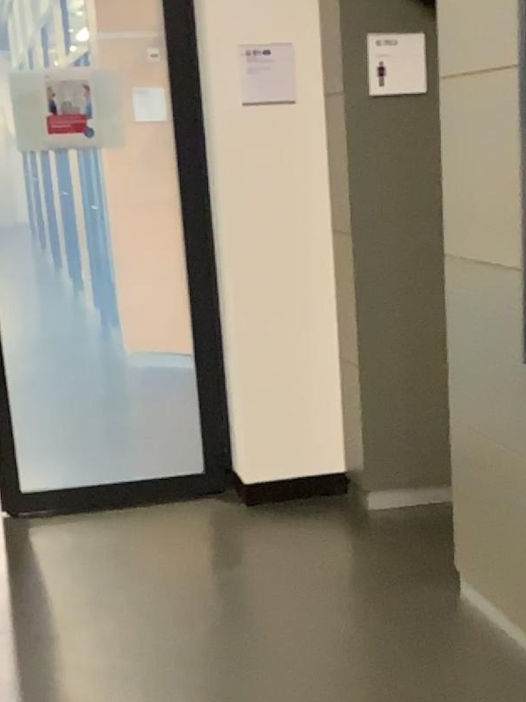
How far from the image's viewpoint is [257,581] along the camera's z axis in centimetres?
464

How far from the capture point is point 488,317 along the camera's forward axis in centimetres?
394

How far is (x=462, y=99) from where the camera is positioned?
3939mm

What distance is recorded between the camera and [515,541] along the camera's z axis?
386 cm
